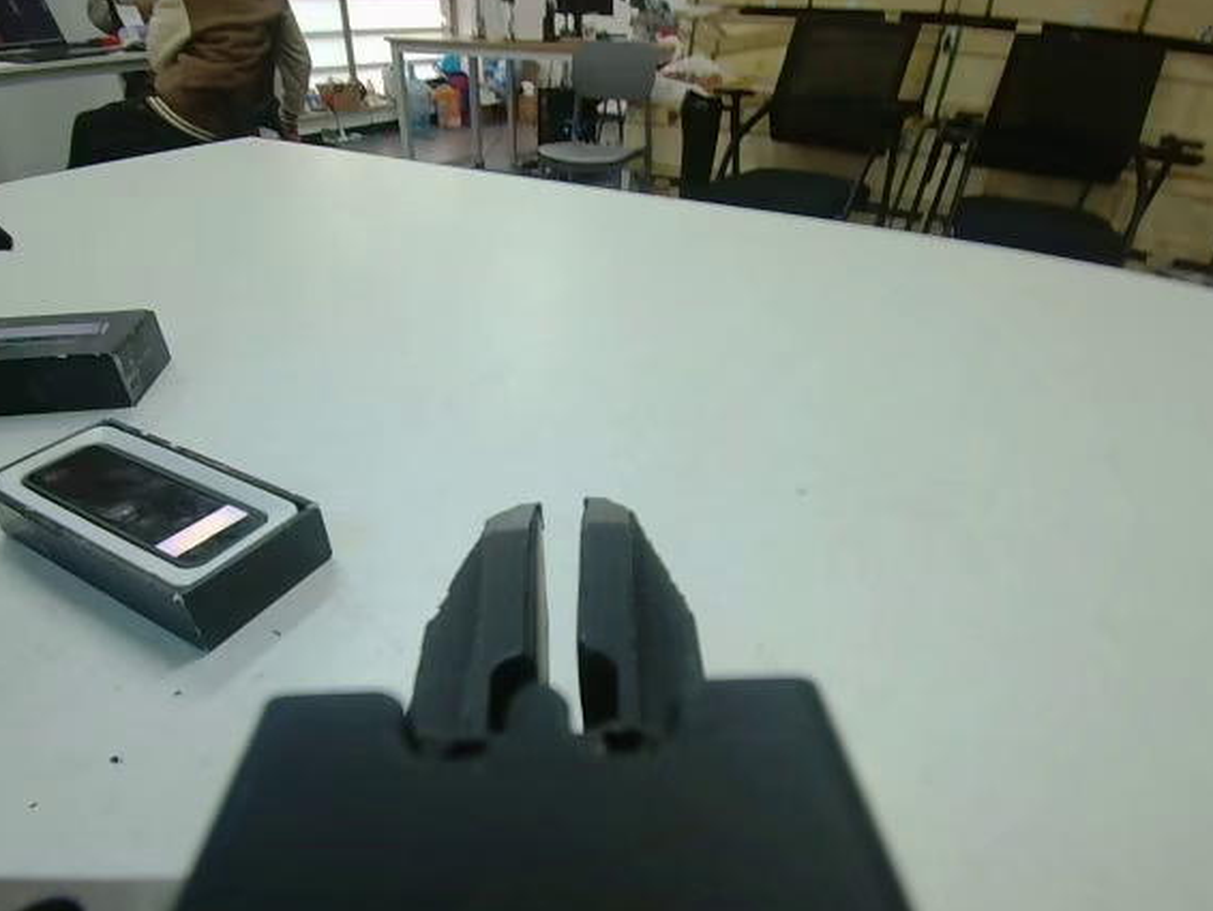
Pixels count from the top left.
> Can you estimate how wide the white-lined box at column 251, row 581 actually is?
(A) 12.2 centimeters (B) 2.5 centimeters (C) 5.6 centimeters
C
> Guess how far the seated person at column 230, row 48 is from the lens.
(A) 91.0 centimeters (B) 185.0 centimeters
B
> what depth is the table at column 881, row 380 at
(A) 35.3 centimeters (B) 18.5 centimeters
A
